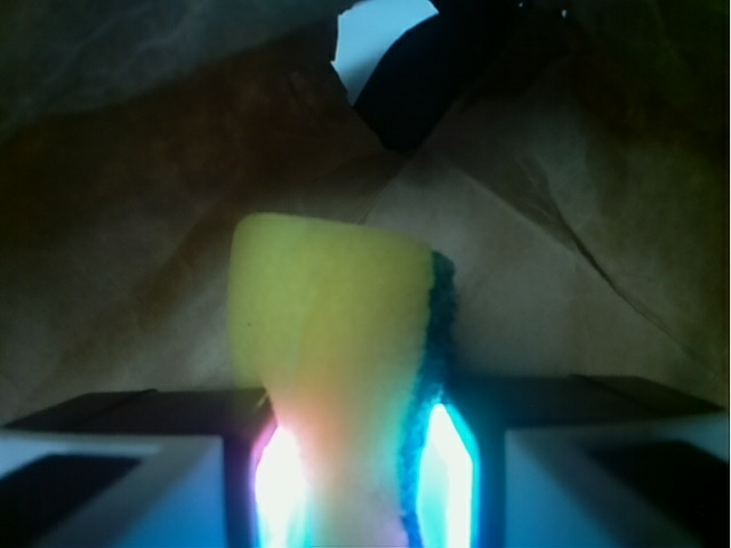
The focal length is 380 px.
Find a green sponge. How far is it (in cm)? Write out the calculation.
Pixel: (340, 308)
Opposite edges: (238, 372), (437, 397)
Apparent span = √((437 - 238)² + (397 - 372)²) = 201 px
True span ≈ 3.8 cm
Distance from the camera = focal length · true span / apparent span = 380 · 3.8 / 201 = 7.2 cm
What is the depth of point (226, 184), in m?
0.071
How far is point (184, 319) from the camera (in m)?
0.073
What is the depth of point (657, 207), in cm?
6.5
